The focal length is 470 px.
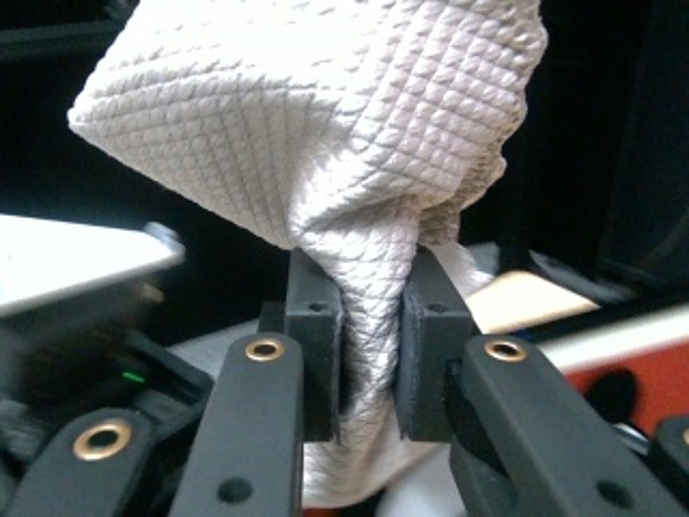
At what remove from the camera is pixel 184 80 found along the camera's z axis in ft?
0.261

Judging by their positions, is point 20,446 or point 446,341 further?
point 20,446

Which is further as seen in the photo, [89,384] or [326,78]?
[89,384]

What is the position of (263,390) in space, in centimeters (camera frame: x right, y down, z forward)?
(-1.1, 1.8, 6.3)

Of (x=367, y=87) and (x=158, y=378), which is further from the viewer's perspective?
(x=158, y=378)

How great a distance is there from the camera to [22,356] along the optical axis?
0.455ft

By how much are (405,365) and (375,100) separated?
0.046m

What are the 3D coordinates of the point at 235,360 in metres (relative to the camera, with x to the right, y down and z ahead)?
(-0.016, 0.015, 0.069)

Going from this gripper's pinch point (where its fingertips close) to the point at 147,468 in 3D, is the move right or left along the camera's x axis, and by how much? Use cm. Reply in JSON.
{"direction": "left", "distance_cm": 2.4}

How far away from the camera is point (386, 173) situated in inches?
3.24

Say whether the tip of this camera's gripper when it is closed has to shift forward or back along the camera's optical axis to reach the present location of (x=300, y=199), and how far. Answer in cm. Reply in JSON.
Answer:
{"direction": "back", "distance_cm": 2.2}

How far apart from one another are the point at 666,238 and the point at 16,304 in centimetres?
168.8

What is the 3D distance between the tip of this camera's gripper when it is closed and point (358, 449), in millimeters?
36

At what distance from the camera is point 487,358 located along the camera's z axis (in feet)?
0.234

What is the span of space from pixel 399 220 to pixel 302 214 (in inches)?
0.73

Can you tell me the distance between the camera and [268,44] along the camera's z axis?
0.252 feet

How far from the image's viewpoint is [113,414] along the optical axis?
5.9cm

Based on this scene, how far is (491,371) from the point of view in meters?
0.068

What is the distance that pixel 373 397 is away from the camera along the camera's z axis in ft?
0.286

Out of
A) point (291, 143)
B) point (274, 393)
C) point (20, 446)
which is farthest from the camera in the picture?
point (20, 446)

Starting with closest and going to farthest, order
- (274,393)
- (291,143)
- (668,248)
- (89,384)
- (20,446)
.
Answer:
(274,393), (291,143), (20,446), (89,384), (668,248)

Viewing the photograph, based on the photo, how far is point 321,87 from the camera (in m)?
0.077

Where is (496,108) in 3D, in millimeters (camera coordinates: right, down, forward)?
(27, -27, 87)

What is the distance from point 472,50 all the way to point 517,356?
0.168 ft

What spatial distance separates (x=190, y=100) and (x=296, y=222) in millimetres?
30

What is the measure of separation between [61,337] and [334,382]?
114mm

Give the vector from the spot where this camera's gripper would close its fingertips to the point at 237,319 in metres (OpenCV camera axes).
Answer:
(-0.361, 0.198, 1.437)
